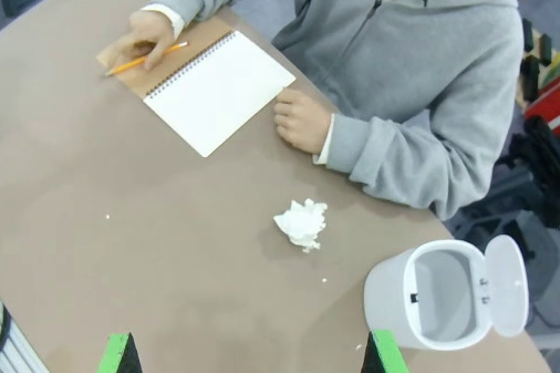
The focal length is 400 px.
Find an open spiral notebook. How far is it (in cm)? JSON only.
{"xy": [218, 91], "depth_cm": 60.6}
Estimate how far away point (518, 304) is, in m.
0.384
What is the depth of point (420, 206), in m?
0.601
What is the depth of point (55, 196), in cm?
53.2
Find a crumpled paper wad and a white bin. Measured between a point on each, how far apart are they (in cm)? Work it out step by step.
Crumpled paper wad: pixel (302, 224), depth ≈ 54.0 cm
White bin: pixel (431, 298), depth ≈ 57.7 cm
Difference in the image plane ≈ 22.3 cm
Depth difference = 57.7 − 54.0 = 3.7 cm
Total distance = √(difference in the image plane² + depth difference²) = √(22.3² + 3.7²) = 22.6 cm
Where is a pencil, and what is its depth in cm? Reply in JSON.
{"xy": [125, 68], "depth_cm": 58.6}
